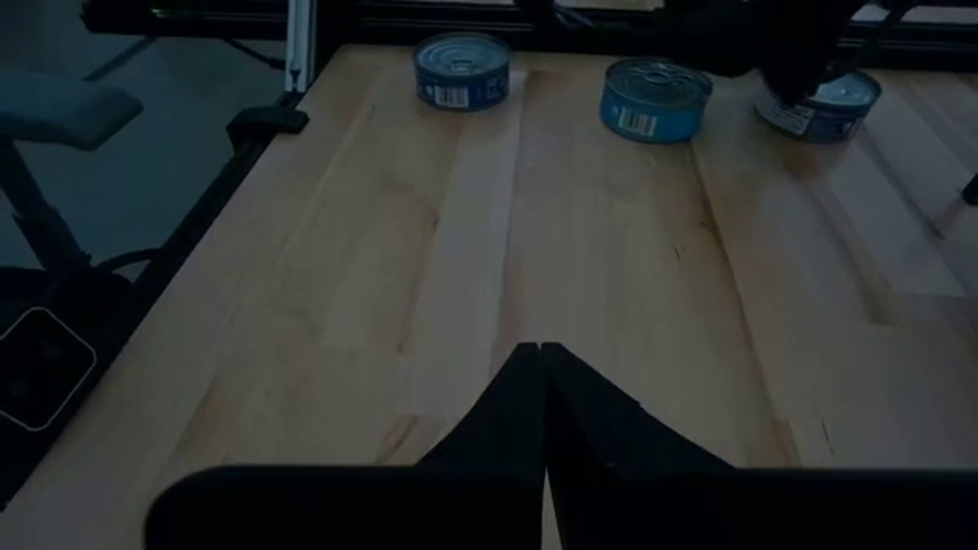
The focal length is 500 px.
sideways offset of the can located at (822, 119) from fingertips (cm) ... right 25.1
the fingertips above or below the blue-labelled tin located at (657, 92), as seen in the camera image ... below
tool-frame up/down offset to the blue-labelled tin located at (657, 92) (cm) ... up 5.5
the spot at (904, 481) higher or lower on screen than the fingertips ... lower
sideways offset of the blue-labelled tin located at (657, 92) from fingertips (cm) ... right 11.8
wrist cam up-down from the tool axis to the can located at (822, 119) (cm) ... up 3.6
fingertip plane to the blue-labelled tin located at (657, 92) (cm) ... 31.7
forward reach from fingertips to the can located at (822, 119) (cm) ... 31.4
